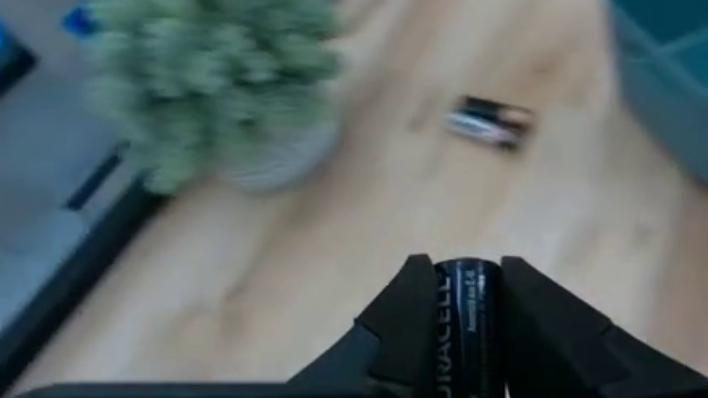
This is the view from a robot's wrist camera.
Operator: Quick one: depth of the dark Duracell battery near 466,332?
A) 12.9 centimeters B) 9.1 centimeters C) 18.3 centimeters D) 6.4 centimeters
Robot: B
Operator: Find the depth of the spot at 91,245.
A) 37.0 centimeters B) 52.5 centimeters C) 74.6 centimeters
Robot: A
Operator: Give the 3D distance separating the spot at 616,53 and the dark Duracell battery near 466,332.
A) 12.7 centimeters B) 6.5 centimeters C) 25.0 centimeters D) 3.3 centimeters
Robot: C
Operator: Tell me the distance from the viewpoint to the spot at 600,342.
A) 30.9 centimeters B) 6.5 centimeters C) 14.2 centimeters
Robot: B
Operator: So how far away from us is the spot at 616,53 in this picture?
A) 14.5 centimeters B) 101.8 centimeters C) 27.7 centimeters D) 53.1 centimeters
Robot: C
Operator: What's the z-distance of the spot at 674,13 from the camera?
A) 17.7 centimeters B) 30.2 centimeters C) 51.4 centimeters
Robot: B
